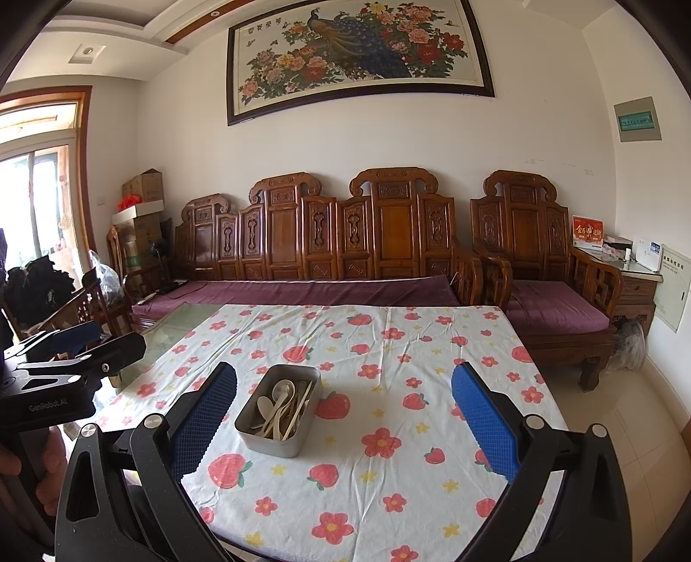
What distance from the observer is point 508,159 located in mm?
1244

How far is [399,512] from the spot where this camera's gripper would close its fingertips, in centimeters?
33.3

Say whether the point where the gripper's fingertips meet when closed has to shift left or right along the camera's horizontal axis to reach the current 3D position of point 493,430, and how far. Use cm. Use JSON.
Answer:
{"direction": "right", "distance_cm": 5.3}

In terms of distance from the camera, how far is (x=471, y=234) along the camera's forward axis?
4.664ft

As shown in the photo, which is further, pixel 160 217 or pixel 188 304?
pixel 160 217

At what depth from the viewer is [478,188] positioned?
1361 millimetres

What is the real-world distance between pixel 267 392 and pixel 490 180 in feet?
5.072

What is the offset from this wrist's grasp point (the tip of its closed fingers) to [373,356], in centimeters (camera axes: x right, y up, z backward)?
(7.5, -13.0, -54.1)

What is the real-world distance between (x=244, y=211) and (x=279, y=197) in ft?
0.956

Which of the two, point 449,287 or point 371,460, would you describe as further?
point 449,287

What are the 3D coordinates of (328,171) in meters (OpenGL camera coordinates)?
(-0.097, 0.750, -1.543)

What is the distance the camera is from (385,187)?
1.464 m

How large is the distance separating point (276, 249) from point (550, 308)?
159.8 centimetres

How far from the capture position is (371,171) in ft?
4.753

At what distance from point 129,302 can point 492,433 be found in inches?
84.65

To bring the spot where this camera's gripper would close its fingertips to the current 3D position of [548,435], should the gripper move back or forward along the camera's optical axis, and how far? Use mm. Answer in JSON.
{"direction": "back", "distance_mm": 72}

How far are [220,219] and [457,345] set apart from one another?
5.833ft

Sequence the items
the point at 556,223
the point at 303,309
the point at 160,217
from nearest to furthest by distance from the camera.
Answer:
the point at 303,309 → the point at 556,223 → the point at 160,217

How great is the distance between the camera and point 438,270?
1465 mm

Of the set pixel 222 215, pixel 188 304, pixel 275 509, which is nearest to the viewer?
pixel 275 509

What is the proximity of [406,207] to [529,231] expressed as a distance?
779 millimetres

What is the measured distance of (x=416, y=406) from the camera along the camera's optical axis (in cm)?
49.0

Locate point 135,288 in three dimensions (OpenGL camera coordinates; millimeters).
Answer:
(-1537, 21, -1525)

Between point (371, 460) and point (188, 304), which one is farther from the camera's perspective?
point (188, 304)

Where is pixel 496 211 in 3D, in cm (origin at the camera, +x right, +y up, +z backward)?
(89.1, 47.1, -132.4)

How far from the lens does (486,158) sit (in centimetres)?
128.5

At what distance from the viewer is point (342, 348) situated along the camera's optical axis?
719 mm
